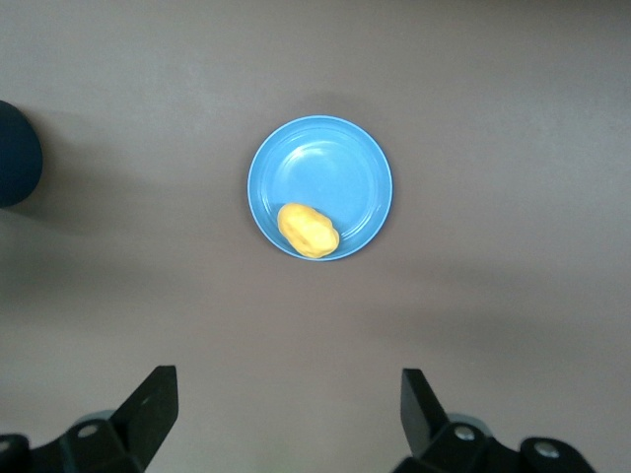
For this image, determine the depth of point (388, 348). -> Somewhere near 58.3 cm.
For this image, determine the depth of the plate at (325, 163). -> Somewhere near 53.4 cm.
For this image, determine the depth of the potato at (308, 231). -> Somewhere near 50.6 cm.
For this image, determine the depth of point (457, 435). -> Somewhere near 10.3 cm.
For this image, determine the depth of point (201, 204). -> Somewhere near 56.3 cm.
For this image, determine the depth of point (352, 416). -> Somewhere near 60.6 cm.
